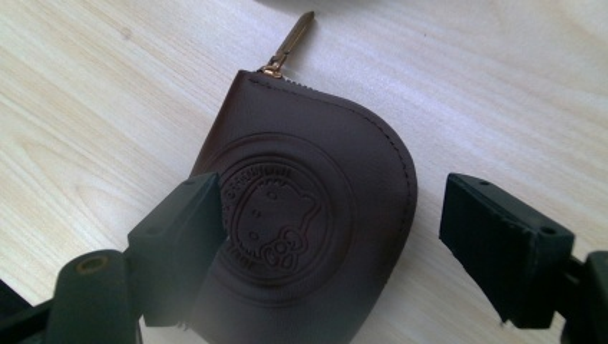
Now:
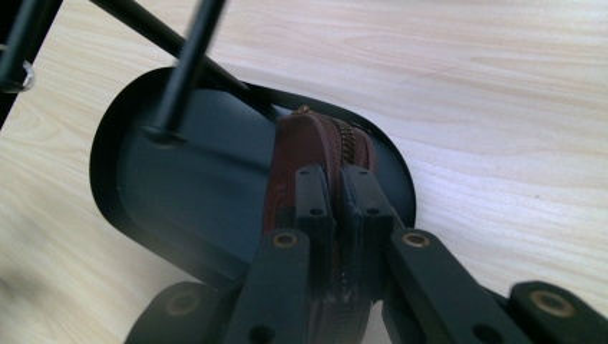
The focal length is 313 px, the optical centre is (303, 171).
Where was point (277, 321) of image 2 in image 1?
on the gripper
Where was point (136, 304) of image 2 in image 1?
out of view
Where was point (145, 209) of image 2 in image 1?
out of view
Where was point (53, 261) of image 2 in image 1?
out of view
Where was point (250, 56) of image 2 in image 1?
out of view
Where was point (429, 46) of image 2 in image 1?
out of view
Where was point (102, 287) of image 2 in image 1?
out of view
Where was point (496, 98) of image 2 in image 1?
out of view
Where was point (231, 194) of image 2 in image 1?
out of view
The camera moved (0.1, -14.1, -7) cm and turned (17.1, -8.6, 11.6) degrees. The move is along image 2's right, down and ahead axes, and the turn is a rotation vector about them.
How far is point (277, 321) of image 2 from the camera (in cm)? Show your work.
Match in image 1: it moves with the camera, so can't triangulate
Depth by eye ≈ 5.0 cm
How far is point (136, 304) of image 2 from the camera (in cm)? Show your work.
Match in image 1: out of view, so can't triangulate
Depth by eye ≈ 27.6 cm
